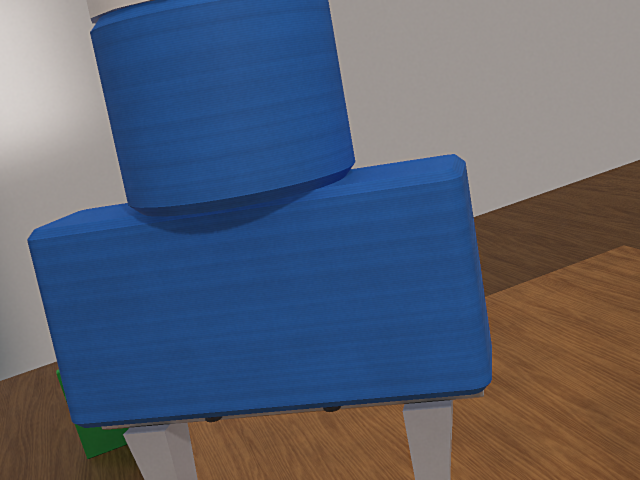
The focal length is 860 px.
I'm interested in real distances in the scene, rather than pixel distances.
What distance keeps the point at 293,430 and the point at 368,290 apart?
0.620m

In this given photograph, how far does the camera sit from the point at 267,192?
206 mm

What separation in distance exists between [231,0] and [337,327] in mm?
85

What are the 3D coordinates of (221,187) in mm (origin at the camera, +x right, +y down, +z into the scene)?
(-23, -13, 204)

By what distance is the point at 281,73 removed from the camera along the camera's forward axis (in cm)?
20.4

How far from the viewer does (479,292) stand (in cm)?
21.8

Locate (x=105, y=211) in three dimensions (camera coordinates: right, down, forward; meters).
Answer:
(-0.062, -0.008, 0.248)

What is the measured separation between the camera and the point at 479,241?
437.2 centimetres

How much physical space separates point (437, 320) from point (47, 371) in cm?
425.0

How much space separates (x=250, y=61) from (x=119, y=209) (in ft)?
0.232

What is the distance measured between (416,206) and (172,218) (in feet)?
0.209

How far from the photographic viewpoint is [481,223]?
4694 millimetres

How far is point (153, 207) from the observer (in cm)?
21.2

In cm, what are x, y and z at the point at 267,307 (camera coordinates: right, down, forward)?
(-1.4, 1.8, 22.3)

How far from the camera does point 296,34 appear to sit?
0.206 metres

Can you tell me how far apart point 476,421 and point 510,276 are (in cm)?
308.0

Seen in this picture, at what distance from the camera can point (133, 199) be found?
21.9 centimetres

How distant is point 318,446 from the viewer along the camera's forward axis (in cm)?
76.8

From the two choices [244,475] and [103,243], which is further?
[244,475]

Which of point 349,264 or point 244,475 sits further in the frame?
point 244,475
